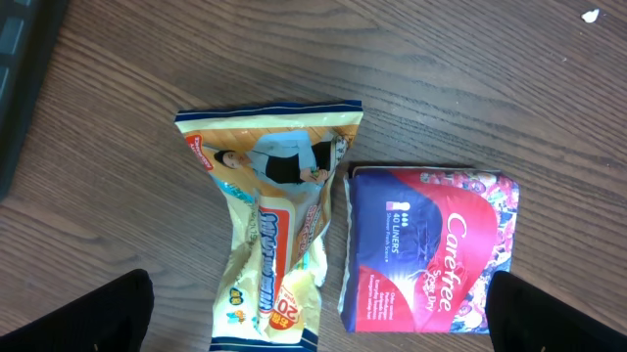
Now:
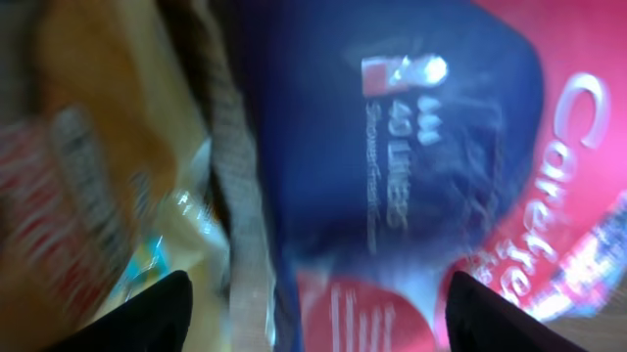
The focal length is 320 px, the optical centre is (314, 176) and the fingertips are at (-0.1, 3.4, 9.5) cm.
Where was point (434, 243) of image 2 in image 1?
[408, 263]
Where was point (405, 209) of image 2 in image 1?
[397, 247]
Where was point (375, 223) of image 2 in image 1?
[388, 250]
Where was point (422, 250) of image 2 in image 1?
[404, 266]
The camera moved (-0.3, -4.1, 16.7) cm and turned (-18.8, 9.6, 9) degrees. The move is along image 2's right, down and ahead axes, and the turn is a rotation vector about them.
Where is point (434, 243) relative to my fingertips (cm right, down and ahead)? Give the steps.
In image 1: (408, 263)
Lens distortion: small
With the camera's turn undone = (408, 263) rotated by (18.8, -9.6, -9) degrees = (354, 144)
Parallax in y = 144 - 243 = -99 px
Pixels from centre = 144 - 176 = -32 px
Depth = (focal length * move down - pixels from centre * move ahead) / parallax = (320 * (-4.1) - (-32) * 16.7) / (-99) = (-1312 - (-534.4)) / (-99) = -777.6 / (-99) = 7.9 cm
Right of the camera = (x - centre x) * depth / focal length = (434 - 314) * 7.9 / 320 = 3.0 cm
Down from the camera = (y - centre y) * depth / focal length = (243 - 176) * 7.9 / 320 = 1.7 cm
Offset = (right, down, depth) - fingertips = (3.0, 1.7, 7.9) - (-0.1, 3.4, 9.5) = (3.1, -1.7, -1.6) cm
Would the fingertips close on that exact spot? no
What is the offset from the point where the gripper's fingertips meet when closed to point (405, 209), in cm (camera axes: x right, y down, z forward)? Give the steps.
In image 1: (397, 247)
Lens distortion: small
With the camera's turn undone = (397, 247) rotated by (18.8, -9.6, -9) degrees = (342, 131)
Parallax in y = 131 - 209 = -78 px
Pixels from centre = 131 - 176 = -45 px
Depth = (focal length * move down - pixels from centre * move ahead) / parallax = (320 * (-4.1) - (-45) * 16.7) / (-78) = (-1312 - (-751.5)) / (-78) = -560.5 / (-78) = 7.2 cm
Right of the camera = (x - centre x) * depth / focal length = (405 - 314) * 7.2 / 320 = 2.0 cm
Down from the camera = (y - centre y) * depth / focal length = (209 - 176) * 7.2 / 320 = 0.7 cm
Offset = (right, down, depth) - fingertips = (2.0, 0.7, 7.2) - (-0.1, 3.4, 9.5) = (2.1, -2.7, -2.3) cm
Would the fingertips close on that exact spot? no
